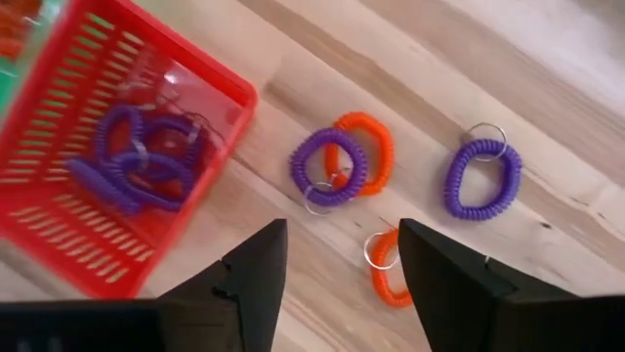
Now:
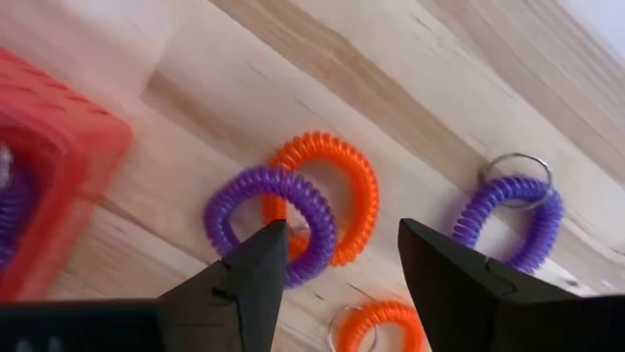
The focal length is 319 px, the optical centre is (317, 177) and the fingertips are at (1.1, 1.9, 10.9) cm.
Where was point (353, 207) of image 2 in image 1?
[378, 158]
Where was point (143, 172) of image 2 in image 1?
[256, 136]
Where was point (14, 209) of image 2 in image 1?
[194, 155]
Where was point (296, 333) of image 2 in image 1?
[342, 253]
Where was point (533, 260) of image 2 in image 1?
[507, 199]
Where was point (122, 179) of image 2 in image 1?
[245, 140]
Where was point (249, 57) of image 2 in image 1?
[321, 73]
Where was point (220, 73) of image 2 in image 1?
[304, 82]
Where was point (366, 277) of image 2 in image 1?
[388, 210]
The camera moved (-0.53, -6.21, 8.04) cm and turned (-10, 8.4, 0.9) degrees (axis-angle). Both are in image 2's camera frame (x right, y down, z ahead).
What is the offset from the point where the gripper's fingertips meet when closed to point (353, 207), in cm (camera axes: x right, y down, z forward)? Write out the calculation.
In image 1: (378, 158)
Lens distortion: small
Corrected for the turn = (378, 158) rotated by (10, -8.4, -0.9) degrees = (331, 101)
Parallax in y = 101 - 207 = -106 px
Pixels from centre = 101 - 177 = -76 px
Depth = (focal length * move down - pixels from centre * move ahead) / parallax = (319 * (-6.21) - (-76) * 8.04) / (-106) = (-1980.99 - (-611.04)) / (-106) = -1369.95 / (-106) = 12.9 cm
Right of the camera = (x - centre x) * depth / focal length = (353 - 317) * 12.9 / 319 = 1.5 cm
Down from the camera = (y - centre y) * depth / focal length = (207 - 177) * 12.9 / 319 = 1.2 cm
From the fingertips = (right, down, depth) - fingertips = (1.5, 1.2, 12.9) - (1.1, 1.9, 10.9) = (0.4, -0.7, 2.0) cm
Between the fingers? no
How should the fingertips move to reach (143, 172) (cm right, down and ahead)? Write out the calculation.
In image 1: (256, 136)
Lens distortion: small
Corrected for the turn = (256, 136) rotated by (10, -8.4, -0.9) degrees = (201, 76)
Parallax in y = 76 - 172 = -96 px
Pixels from centre = 76 - 177 = -101 px
Depth = (focal length * move down - pixels from centre * move ahead) / parallax = (319 * (-6.21) - (-101) * 8.04) / (-96) = (-1980.99 - (-812.04)) / (-96) = -1168.95 / (-96) = 12.2 cm
Right of the camera = (x - centre x) * depth / focal length = (143 - 317) * 12.2 / 319 = -6.7 cm
Down from the camera = (y - centre y) * depth / focal length = (172 - 177) * 12.2 / 319 = -0.2 cm
From the fingertips = (right, down, depth) - fingertips = (-6.7, -0.2, 12.2) - (1.1, 1.9, 10.9) = (-7.8, -2.1, 1.3) cm
Between the fingers? no
